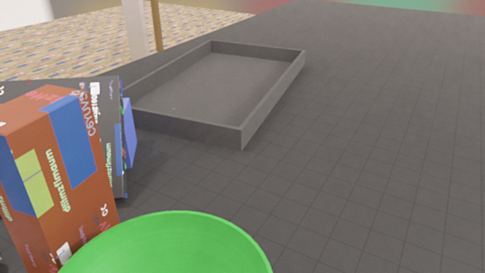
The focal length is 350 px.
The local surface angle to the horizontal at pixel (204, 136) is 90°.
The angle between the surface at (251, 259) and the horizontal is 63°.
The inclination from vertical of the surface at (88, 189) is 0°.
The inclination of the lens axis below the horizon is 31°.
